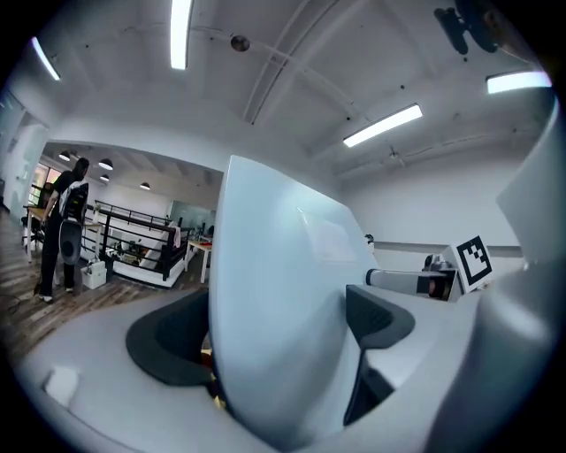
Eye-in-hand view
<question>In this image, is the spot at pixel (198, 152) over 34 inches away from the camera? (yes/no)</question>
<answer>Yes</answer>
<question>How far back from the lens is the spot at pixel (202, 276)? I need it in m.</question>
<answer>About 2.447 metres.</answer>
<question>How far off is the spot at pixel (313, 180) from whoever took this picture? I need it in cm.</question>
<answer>The depth is 323.1 centimetres.</answer>
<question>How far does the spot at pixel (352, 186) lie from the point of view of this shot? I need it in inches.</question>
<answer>I'd say 136.4 inches.</answer>
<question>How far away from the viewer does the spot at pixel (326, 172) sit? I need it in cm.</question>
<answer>347.7 centimetres or so.</answer>
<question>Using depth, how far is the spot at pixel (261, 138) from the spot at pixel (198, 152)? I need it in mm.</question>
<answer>About 1343 millimetres apart.</answer>
